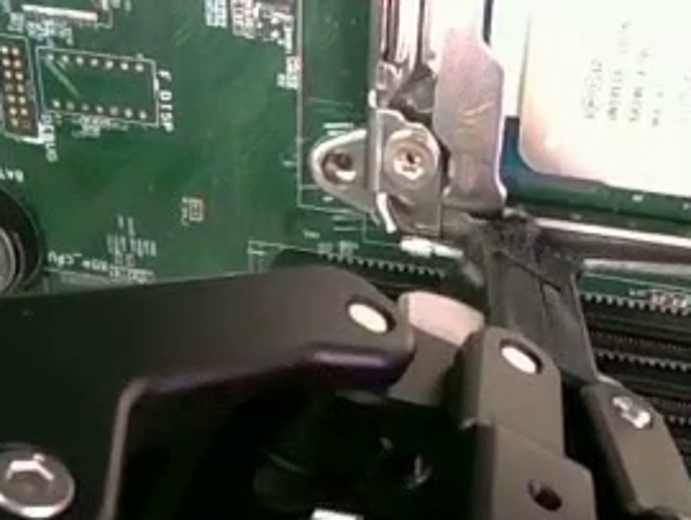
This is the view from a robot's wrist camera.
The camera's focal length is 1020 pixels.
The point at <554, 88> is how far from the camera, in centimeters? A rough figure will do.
14 cm.
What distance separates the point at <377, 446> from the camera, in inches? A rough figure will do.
4 in.
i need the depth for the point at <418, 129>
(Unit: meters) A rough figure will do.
0.15 m.
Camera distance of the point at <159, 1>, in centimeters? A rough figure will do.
16 cm.
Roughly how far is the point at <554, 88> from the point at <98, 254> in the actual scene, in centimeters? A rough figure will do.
9 cm.
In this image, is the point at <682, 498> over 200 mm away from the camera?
No.
